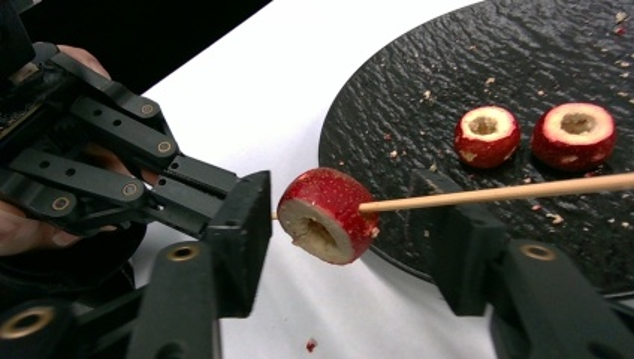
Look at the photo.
Point to the skewer, then give the depth in centimetres.
(507, 193), 6.3 centimeters
If you stretched a string from the point at (552, 66) straight to the plate @ (449, 74), how long would it be, in centimetres?
Close to 5.7 centimeters.
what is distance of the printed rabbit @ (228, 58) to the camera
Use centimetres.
This image doesn't seem to have a printed rabbit in it.
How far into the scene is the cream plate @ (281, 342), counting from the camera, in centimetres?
I can't answer that: there isn't a cream plate in the photo.
